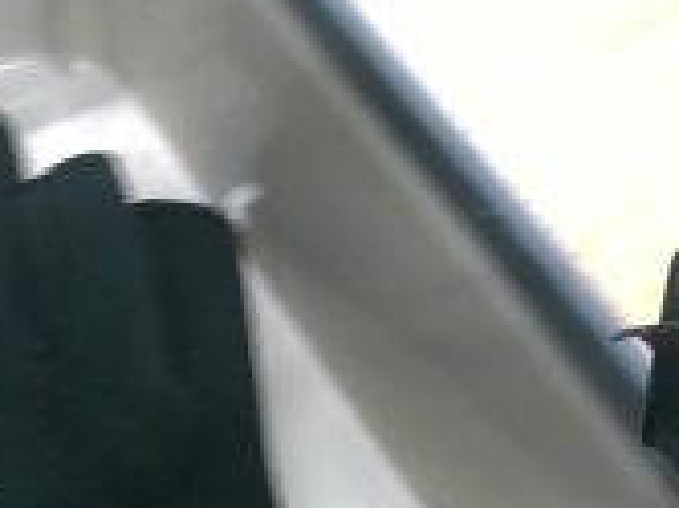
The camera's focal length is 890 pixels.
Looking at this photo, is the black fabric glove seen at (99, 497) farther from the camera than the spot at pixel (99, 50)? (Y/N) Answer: N.
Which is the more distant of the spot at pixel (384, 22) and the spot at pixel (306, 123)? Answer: The spot at pixel (384, 22).
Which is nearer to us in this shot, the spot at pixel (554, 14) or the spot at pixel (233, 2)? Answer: The spot at pixel (233, 2).
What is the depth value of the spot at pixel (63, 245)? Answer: 213 mm.
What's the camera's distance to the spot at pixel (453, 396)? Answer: 177 mm.
